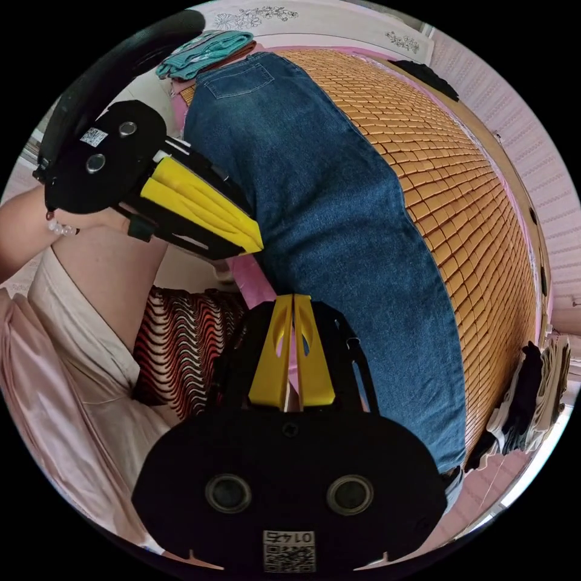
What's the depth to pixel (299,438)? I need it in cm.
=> 4.1 cm
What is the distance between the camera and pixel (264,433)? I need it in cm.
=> 4.3 cm
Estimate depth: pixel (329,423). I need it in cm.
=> 4.5 cm
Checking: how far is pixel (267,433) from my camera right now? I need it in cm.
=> 4.3 cm
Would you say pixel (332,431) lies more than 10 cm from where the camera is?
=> nope
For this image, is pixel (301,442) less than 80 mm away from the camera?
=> yep
